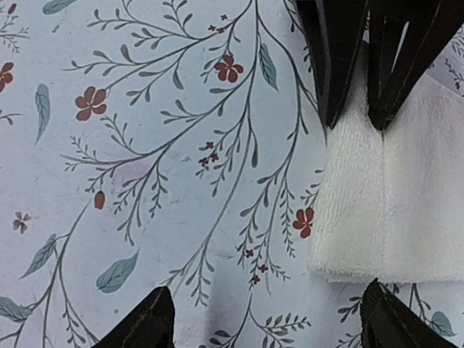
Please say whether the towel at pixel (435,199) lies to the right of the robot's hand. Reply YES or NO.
YES.
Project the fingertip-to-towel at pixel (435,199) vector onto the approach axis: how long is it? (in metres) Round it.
Around 0.07 m to go.
